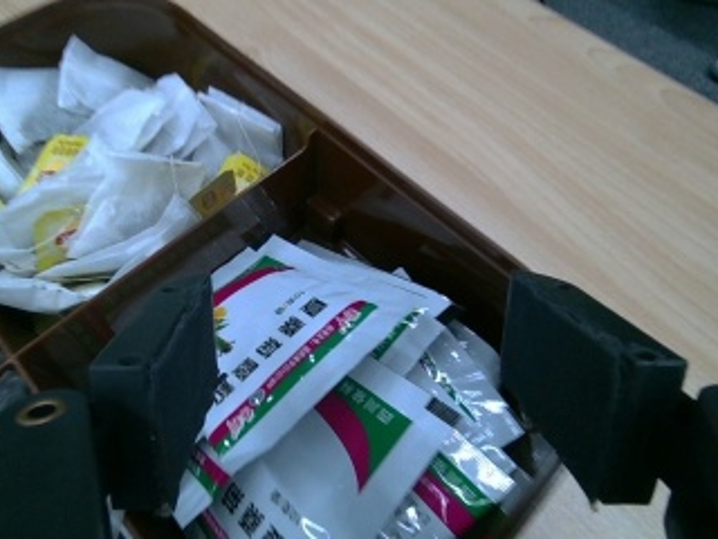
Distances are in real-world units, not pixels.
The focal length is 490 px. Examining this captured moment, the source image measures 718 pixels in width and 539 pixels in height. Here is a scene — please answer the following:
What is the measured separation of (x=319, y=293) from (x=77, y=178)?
9.4 centimetres

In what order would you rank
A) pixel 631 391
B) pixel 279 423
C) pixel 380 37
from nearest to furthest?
pixel 631 391, pixel 279 423, pixel 380 37

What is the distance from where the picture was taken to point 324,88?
27.1cm

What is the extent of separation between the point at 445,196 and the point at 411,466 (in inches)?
5.75

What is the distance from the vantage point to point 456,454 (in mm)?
134

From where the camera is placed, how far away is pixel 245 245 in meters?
0.189

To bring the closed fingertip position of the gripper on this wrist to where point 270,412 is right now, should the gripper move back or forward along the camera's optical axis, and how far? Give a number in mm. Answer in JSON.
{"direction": "forward", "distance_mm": 25}

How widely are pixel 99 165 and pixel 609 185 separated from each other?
235mm

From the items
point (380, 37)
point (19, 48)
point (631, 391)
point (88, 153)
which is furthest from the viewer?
point (380, 37)

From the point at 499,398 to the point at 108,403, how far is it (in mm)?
122

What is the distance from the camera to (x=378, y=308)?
15.8 centimetres

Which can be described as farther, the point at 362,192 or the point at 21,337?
the point at 362,192

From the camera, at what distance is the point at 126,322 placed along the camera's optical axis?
157 mm

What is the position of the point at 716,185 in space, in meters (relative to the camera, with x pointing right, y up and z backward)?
(0.180, 0.043, -0.262)

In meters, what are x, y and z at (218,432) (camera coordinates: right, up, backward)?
(-0.039, -0.045, -0.132)

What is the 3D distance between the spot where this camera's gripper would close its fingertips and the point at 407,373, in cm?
4.5

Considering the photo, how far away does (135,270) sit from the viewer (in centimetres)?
15.0

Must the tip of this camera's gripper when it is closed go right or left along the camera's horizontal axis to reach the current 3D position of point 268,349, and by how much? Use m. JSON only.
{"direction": "left", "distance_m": 0.027}

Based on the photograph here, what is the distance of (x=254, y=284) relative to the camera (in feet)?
0.557

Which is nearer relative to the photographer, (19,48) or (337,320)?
(337,320)

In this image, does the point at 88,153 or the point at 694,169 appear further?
the point at 694,169

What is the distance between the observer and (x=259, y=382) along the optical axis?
0.141 metres

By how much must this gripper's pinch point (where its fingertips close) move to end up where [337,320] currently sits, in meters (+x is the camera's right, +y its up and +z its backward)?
(-0.006, -0.007, -0.039)

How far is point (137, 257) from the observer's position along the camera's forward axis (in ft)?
0.508

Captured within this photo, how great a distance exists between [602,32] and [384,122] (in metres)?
1.406

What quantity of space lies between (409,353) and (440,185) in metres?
0.119

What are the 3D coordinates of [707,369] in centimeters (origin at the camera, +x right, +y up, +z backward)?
(14.3, -4.1, -21.3)
